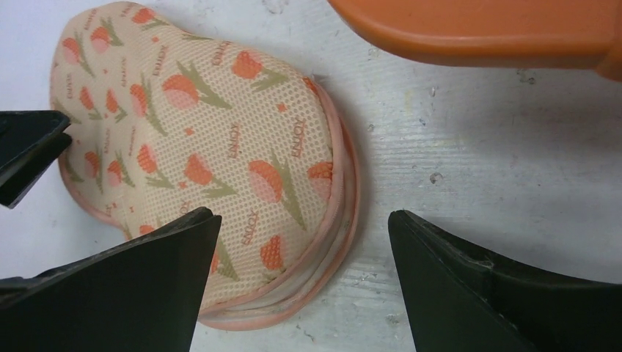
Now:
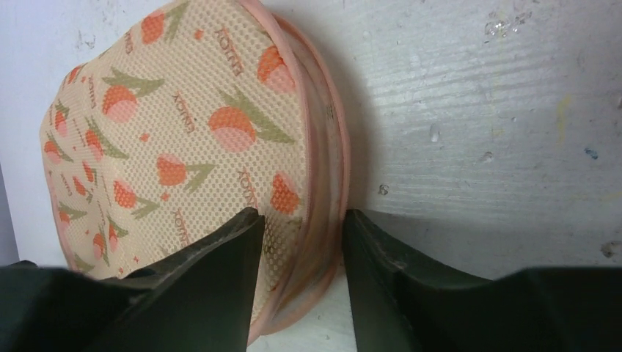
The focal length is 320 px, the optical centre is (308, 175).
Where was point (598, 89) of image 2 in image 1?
[423, 86]
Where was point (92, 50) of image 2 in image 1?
hidden
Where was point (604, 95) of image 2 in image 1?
[425, 89]
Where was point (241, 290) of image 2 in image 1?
on the gripper
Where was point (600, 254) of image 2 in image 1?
[429, 181]
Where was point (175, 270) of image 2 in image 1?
on the gripper
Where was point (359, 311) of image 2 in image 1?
on the gripper
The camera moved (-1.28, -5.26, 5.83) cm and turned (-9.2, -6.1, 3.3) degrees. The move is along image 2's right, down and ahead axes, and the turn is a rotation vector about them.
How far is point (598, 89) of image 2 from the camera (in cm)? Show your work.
Same point in image 1: (423, 86)
Lens distortion: small
With the camera's turn undone = (423, 86) rotated by (9.2, 6.1, -3.3) degrees = (465, 13)
Disparity in x = 465 - 598 = -133 px
Pixels from centre = 465 - 308 = 157 px
Depth = (focal length * move right - pixels from centre * move ahead) / disparity = (320 * (-1.28) - 157 * 5.83) / (-133) = (-409.6 - 915.31) / (-133) = -1324.91 / (-133) = 10.0 cm
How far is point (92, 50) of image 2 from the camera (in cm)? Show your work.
Same point in image 1: hidden, so can't triangulate
Estimated depth ~ 27.2 cm
